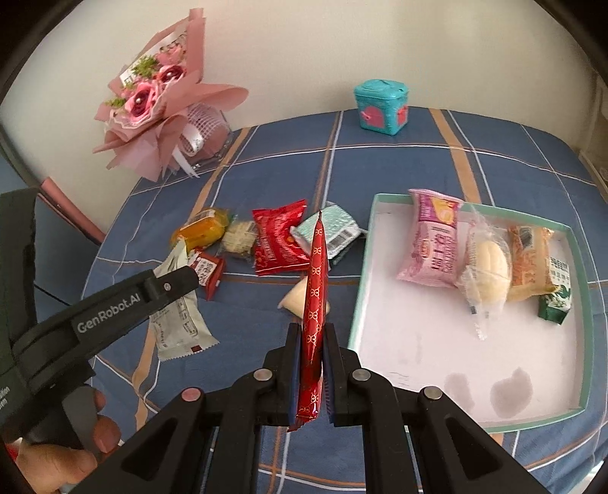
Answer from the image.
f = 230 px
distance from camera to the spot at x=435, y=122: 0.335 m
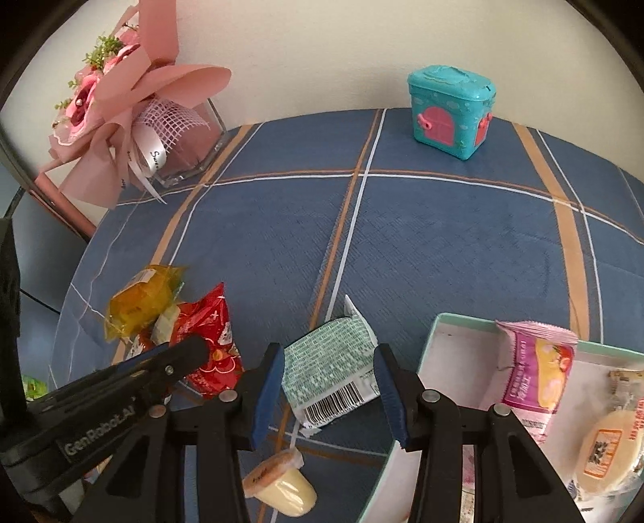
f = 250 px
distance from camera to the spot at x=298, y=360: 0.131 m
